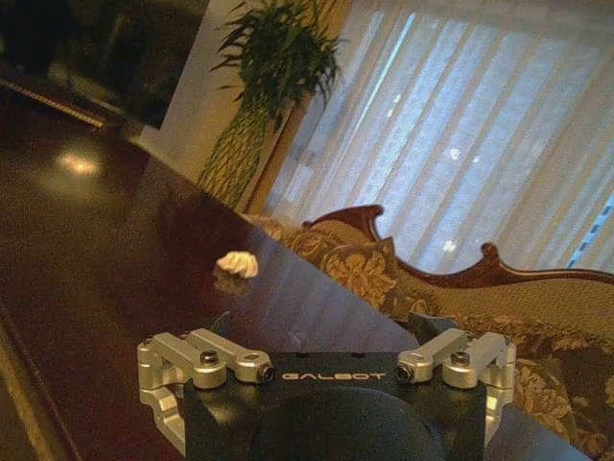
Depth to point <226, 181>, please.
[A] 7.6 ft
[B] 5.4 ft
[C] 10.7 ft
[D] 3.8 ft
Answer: A
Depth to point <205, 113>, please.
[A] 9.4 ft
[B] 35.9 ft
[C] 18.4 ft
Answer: A
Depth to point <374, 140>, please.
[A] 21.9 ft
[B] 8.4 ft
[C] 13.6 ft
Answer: B
